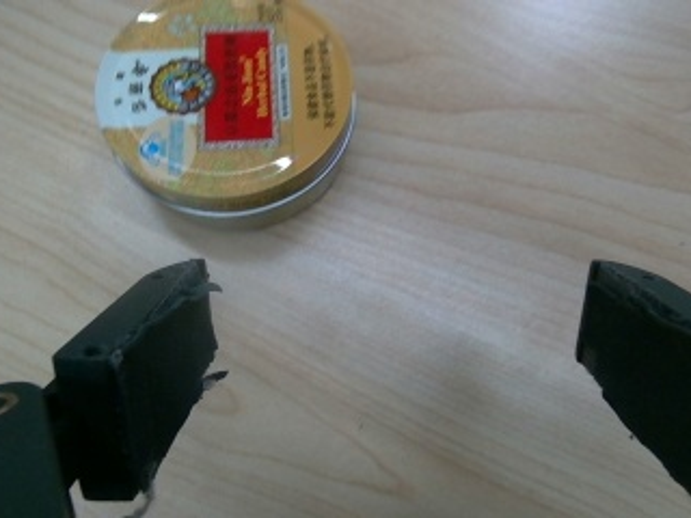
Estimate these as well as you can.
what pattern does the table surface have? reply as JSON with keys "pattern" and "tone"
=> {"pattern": "wood grain", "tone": "light"}
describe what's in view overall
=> A wrist-camera view looks down at a light wood-grain surface. A round gold tin of herbal candy with a red label sits at the upper left, partly cut off by the top edge. Two dark gripper fingers, with worn edges, reach in from the left and right with nothing between them.
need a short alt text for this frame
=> Open black gripper fingers over a wooden surface with a round gold candy tin nearby.
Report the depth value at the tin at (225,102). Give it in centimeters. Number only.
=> 12.7
